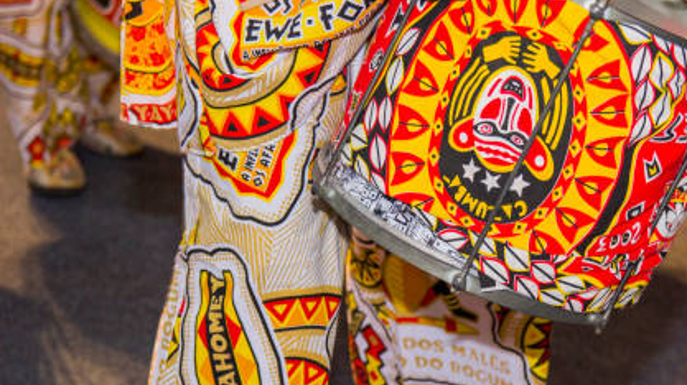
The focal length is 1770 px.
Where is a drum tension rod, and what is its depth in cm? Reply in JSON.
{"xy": [681, 170], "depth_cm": 151.2}
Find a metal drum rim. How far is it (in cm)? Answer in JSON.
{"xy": [427, 257], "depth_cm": 149.5}
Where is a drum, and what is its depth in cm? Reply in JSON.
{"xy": [537, 134], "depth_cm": 144.1}
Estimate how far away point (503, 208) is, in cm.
146.4
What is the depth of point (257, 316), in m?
1.616
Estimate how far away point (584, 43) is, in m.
1.428
